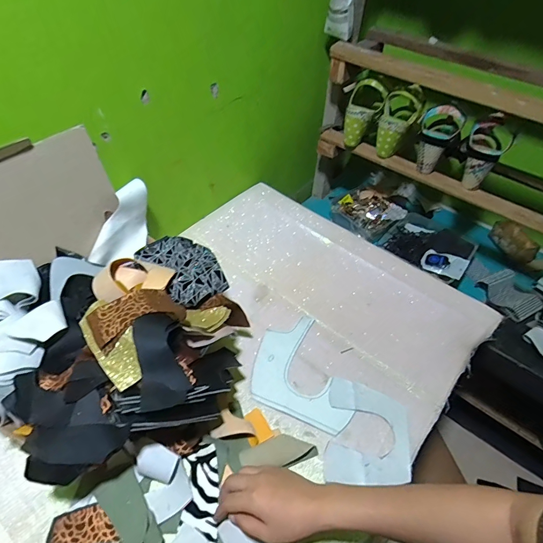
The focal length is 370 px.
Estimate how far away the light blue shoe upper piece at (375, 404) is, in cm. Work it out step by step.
Edge pixels: (358, 383), (358, 485)
Actual size ≈ 15.6 cm
Apparent size = 485 − 383 = 102 px
Distance from the camera = focal length × actual size / apparent size = 370 × 15.6 / 102 = 56.6 cm
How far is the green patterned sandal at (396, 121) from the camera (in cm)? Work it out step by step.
Edge pixels: (411, 85), (384, 159)
Actual size ≈ 17.6 cm
Apparent size = √((411 − 384)² + (159 − 85)²) = 79 px
Distance from the camera = focal length × actual size / apparent size = 370 × 17.6 / 79 = 82.4 cm
